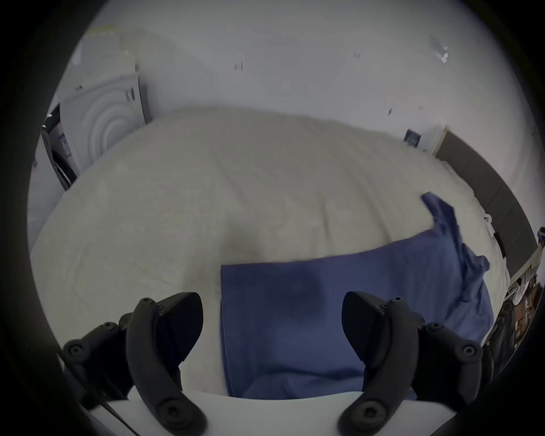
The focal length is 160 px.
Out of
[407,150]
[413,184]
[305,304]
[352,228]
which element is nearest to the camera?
[305,304]

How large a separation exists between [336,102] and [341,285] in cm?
101.8

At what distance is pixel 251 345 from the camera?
121 mm

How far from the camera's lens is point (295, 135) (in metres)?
0.469

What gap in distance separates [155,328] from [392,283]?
0.245 m

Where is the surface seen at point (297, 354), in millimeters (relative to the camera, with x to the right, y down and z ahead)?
(24, 131, 118)

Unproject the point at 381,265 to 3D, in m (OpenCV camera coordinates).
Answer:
(0.151, 0.066, 0.184)

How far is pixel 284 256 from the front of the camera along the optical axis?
19.0cm

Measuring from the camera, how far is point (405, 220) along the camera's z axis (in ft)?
0.844

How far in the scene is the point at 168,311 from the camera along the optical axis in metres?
0.061

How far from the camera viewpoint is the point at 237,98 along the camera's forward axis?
75.2 cm

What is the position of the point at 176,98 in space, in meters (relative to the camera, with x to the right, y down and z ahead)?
(-0.600, -0.752, 0.699)

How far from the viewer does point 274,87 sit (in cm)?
71.3

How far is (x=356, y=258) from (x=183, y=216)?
0.249 meters

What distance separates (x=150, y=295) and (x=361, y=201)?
0.356 m

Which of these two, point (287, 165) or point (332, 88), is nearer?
point (287, 165)

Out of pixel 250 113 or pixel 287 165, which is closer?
pixel 287 165

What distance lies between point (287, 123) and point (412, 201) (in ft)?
1.686

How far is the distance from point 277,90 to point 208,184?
821mm

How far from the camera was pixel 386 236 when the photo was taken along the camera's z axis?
22.5cm

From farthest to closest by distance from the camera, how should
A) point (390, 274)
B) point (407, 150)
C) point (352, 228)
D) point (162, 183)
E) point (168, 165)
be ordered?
point (407, 150) > point (168, 165) > point (162, 183) > point (352, 228) > point (390, 274)

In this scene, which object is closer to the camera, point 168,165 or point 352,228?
point 352,228

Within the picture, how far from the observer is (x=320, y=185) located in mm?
291
